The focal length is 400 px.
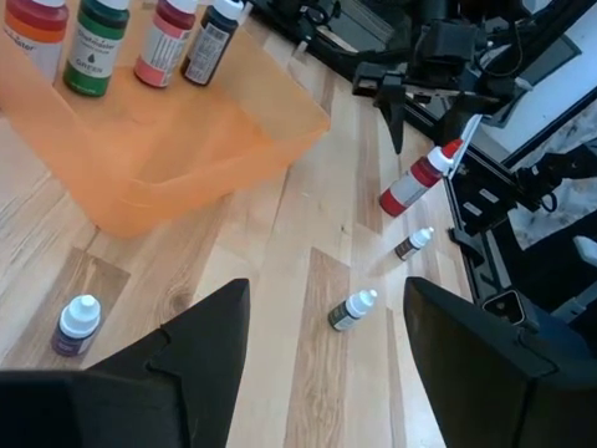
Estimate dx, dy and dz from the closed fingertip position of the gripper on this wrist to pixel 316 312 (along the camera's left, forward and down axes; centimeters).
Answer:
(-0.6, 23.3, 5.5)

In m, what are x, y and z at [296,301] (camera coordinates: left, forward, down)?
(0.002, 0.338, 0.065)

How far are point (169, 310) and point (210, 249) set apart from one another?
0.066 meters

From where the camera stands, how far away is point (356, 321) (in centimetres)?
36.4

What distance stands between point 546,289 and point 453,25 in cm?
221.1

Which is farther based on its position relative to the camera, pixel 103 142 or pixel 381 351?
pixel 381 351

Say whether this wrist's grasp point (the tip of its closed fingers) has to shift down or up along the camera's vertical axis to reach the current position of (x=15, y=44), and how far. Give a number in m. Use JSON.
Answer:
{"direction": "up", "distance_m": 0.129}

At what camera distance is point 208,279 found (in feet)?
0.989

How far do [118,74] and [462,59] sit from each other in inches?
14.07

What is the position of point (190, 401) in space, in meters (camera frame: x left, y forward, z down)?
(0.017, 0.064, 0.028)

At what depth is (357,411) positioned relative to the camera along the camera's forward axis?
11.97 inches

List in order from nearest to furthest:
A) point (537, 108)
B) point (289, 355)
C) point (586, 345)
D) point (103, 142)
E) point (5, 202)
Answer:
point (5, 202) < point (289, 355) < point (103, 142) < point (586, 345) < point (537, 108)

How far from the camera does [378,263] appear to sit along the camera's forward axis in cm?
43.8

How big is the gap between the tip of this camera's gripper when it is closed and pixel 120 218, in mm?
198

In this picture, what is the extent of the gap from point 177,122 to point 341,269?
0.707 ft

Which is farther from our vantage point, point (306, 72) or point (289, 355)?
point (306, 72)

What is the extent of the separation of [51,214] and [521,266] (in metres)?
2.755

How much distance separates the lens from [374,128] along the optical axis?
0.667 metres

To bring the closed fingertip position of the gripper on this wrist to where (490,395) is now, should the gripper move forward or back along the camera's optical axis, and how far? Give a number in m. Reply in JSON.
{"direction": "back", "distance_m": 0.043}

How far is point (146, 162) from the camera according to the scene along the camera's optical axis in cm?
33.8

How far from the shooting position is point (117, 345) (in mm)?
237

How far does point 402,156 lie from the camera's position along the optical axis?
0.661 m

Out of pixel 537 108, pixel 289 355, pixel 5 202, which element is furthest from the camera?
pixel 537 108

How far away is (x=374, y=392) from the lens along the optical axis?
325 mm

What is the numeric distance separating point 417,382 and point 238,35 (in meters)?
0.398

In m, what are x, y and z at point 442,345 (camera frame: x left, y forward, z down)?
(-0.030, 0.084, 0.025)

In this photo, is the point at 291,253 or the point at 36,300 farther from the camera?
the point at 291,253
